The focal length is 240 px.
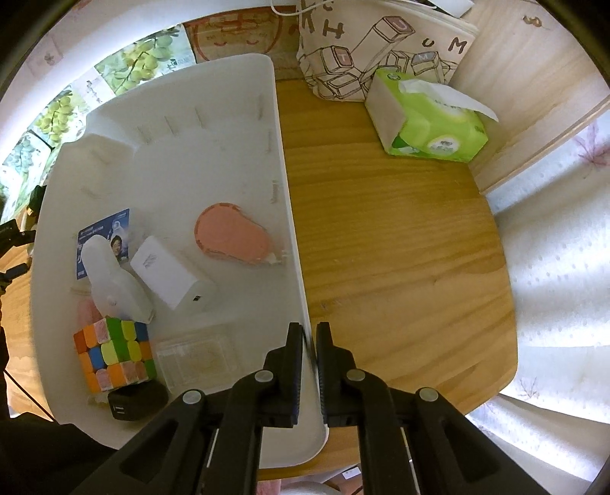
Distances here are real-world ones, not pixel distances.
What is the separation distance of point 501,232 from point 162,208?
0.408m

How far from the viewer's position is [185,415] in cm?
5.5

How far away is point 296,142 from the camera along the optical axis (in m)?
0.228

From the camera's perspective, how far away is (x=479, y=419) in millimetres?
386

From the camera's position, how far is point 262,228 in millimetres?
189

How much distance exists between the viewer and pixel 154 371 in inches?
6.55

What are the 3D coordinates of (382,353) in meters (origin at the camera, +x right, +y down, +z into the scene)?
(0.067, 0.078, 0.199)

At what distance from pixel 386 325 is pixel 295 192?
15.2cm

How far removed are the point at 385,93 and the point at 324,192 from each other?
136 millimetres

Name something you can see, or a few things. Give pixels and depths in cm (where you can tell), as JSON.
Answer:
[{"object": "green tissue pack", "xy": [431, 122], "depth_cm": 17.7}, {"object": "printed canvas bag", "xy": [365, 50]}, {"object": "white charger", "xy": [171, 275], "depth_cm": 14.1}, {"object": "table", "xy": [400, 266], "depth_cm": 21.5}, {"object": "colour cube", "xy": [114, 354]}, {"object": "black block", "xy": [135, 399], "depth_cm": 12.4}]

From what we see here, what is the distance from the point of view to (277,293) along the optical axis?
196 mm

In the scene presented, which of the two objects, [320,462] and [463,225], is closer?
[320,462]

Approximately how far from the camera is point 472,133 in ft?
0.611

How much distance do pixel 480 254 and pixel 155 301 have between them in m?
0.352

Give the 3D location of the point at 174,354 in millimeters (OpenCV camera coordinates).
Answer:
(-122, 78, 177)

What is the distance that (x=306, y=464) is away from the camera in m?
0.171

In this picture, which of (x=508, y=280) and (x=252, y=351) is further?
(x=508, y=280)

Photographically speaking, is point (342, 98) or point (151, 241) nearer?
point (151, 241)
